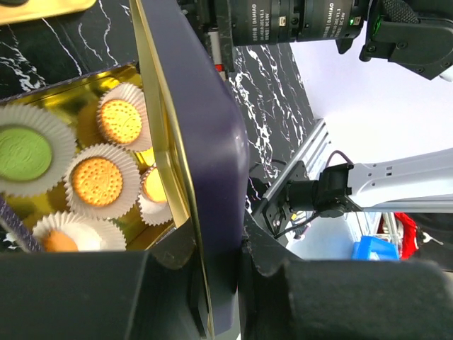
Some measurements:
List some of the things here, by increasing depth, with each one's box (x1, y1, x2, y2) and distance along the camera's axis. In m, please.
green round cookie: [0, 127, 52, 182], 0.238 m
white paper baking cup: [0, 104, 76, 196], 0.257 m
white paper baking cup: [33, 212, 126, 251], 0.260 m
round yellow cookie: [72, 157, 123, 207], 0.271 m
yellow tray: [5, 66, 174, 250], 0.276 m
white paper baking cup: [64, 144, 140, 219], 0.291 m
round yellow cookie: [99, 99, 142, 144], 0.299 m
white paper baking cup: [98, 83, 152, 152], 0.302 m
white paper baking cup: [138, 167, 173, 225], 0.307 m
round yellow cookie: [142, 168, 167, 203], 0.323 m
red cloth: [394, 212, 418, 260], 1.288 m

